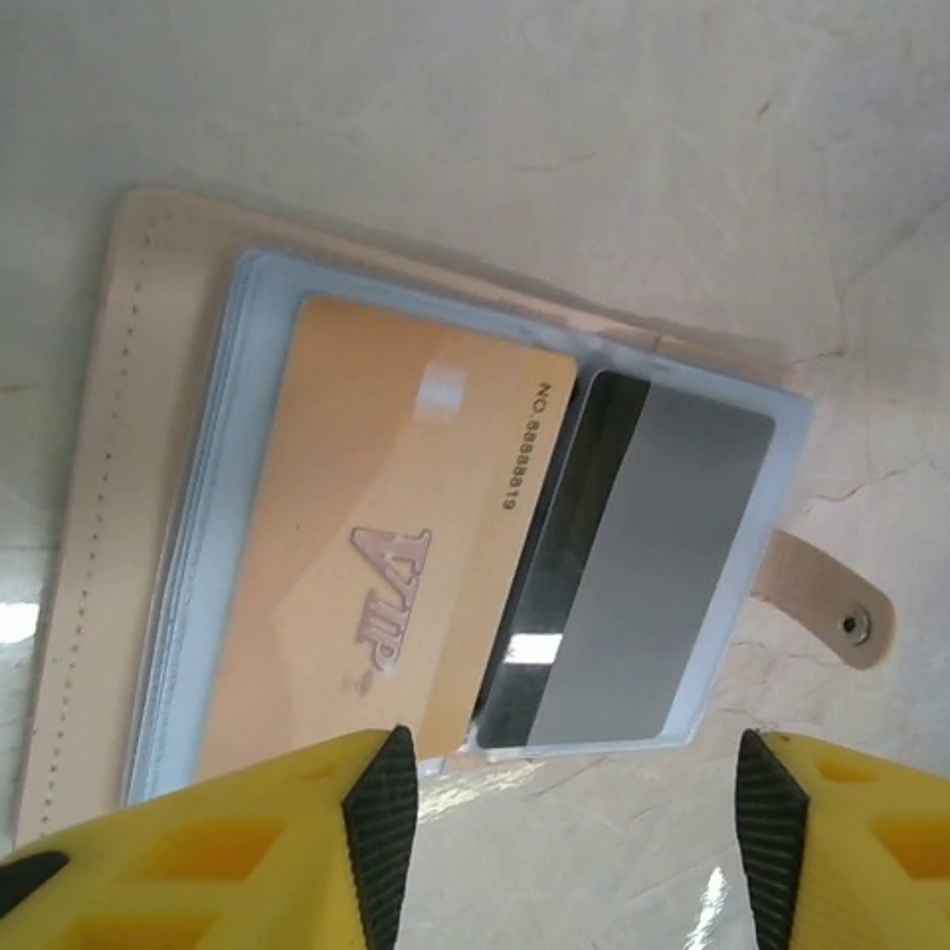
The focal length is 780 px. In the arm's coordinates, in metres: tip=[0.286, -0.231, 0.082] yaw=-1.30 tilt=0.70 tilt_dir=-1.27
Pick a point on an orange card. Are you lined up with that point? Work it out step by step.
Orange card: pixel (365, 574)
Where the gripper would land if it went straight down: (359, 579)
Error right in the picture ≈ 0.001 m
Error up in the picture ≈ 0.001 m
Picture right, in the arm's axes = (cos(yaw), sin(yaw)) = (cos(-1.30), sin(-1.30)) = (0.267, -0.964)
Picture up, in the arm's axes = (-sin(yaw), cos(yaw)) = (0.964, 0.267)
Move = error right × picture right + error up × picture up = 0.001 × (0.267, -0.964) + 0.001 × (0.964, 0.267) = (0.001, -0.001) m
Goal = tip + move = (0.286, -0.231) + (0.001, -0.001) = (0.287, -0.232) m
Distance to move = √(0.001² + (-0.001)²) = 0.001 m
Lined up (within 0.02 m)? 0.001 < 0.02, so yes
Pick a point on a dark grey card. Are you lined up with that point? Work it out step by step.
Dark grey card: pixel (642, 574)
Where the gripper would land if it went straight down: (359, 579)
Error right in the picture ≈ 0.067 m
Error up in the picture ≈ -0.025 m
Picture right, in the arm's axes = (cos(yaw), sin(yaw)) = (cos(-1.30), sin(-1.30)) = (0.267, -0.964)
Picture up, in the arm's axes = (-sin(yaw), cos(yaw)) = (0.964, 0.267)
Move = error right × picture right + error up × picture up = 0.067 × (0.267, -0.964) + (-0.025) × (0.964, 0.267) = (-0.006, -0.071) m
Goal = tip + move = (0.286, -0.231) + (-0.006, -0.071) = (0.280, -0.302) m
Distance to move = √((-0.006)² + (-0.071)²) = 0.071 m
Lined up (within 0.02 m)? 0.071 ≥ 0.02, so no
